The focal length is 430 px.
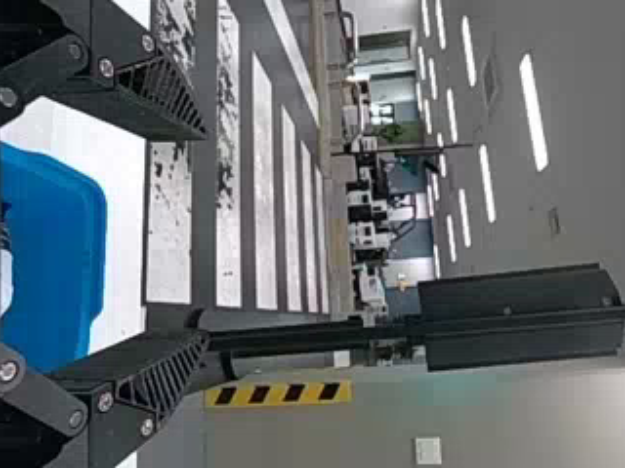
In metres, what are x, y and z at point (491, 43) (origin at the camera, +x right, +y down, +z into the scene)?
(2.499, -2.672, 5.677)

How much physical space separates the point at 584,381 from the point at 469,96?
6323 mm

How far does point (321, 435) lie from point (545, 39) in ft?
13.251

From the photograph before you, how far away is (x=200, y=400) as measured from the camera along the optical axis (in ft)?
7.573

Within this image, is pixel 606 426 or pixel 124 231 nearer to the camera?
pixel 124 231

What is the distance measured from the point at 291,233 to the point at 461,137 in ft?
16.459

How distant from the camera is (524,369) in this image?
2.093m

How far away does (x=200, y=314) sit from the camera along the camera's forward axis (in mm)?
2345

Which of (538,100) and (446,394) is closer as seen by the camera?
(446,394)

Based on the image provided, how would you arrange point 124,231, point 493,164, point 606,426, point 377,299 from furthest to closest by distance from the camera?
point 377,299, point 493,164, point 606,426, point 124,231

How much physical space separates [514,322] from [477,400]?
813 mm

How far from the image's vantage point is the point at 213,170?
270.6 cm

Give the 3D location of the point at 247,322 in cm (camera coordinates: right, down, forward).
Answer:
(-45.1, 62.4, 304.1)

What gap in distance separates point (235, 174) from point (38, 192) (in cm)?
275.3

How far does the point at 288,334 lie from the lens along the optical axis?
5.140 feet

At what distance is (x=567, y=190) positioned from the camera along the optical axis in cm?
363.0

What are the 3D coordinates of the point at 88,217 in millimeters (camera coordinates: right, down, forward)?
(-198, -15, 398)

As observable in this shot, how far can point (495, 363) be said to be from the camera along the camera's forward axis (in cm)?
152.5

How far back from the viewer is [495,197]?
6.130 metres

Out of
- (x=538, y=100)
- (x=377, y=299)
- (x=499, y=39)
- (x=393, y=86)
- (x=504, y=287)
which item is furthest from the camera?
(x=393, y=86)

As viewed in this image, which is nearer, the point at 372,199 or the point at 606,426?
the point at 606,426

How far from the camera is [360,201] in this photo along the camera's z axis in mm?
9352

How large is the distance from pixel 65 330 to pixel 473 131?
7.500 m
